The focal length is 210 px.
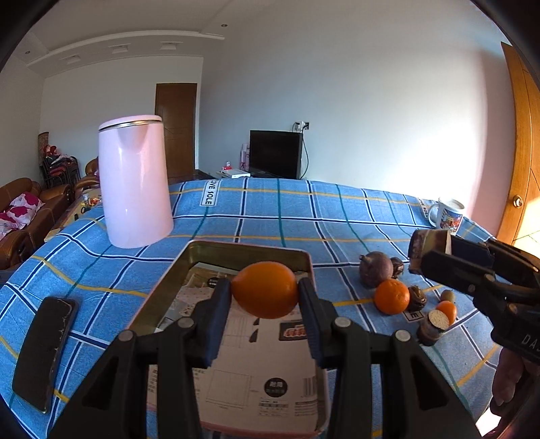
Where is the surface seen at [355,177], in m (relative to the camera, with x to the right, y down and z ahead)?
(0.690, -0.402, 1.415)

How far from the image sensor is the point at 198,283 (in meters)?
0.240

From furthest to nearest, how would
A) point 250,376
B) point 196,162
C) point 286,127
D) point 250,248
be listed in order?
point 196,162 → point 286,127 → point 250,248 → point 250,376

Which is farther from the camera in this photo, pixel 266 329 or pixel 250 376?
pixel 266 329

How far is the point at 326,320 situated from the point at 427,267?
0.077 meters

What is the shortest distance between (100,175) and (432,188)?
4.896 ft

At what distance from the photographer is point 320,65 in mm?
1300

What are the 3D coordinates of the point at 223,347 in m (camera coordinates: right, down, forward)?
(-0.037, 0.107, 0.165)

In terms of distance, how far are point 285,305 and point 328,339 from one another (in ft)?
0.125

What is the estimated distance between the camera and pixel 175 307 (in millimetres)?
202

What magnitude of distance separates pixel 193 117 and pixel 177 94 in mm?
668

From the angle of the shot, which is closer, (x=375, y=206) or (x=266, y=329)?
(x=266, y=329)

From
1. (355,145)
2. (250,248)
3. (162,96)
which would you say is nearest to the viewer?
(250,248)

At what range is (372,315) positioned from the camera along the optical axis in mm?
202

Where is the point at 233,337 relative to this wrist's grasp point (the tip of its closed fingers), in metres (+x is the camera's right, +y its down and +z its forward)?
(-0.029, 0.067, 0.047)

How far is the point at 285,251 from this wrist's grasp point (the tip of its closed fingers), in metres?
0.116

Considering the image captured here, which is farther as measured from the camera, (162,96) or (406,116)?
(162,96)

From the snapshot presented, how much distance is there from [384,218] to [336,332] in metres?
0.481

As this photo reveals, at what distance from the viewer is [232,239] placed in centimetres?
34.2

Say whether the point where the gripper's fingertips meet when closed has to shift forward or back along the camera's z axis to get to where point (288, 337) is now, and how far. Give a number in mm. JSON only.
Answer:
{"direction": "forward", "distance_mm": 48}

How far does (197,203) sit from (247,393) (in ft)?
1.275

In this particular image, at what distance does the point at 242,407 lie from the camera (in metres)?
0.114

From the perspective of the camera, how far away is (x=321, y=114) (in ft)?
4.885

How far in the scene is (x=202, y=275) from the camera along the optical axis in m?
0.252

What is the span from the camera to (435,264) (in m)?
0.092

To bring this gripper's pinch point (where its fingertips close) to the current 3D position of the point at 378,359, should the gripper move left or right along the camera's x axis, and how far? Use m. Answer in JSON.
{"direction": "right", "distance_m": 0.046}

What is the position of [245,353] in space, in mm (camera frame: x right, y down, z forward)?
(-17, 110, 162)
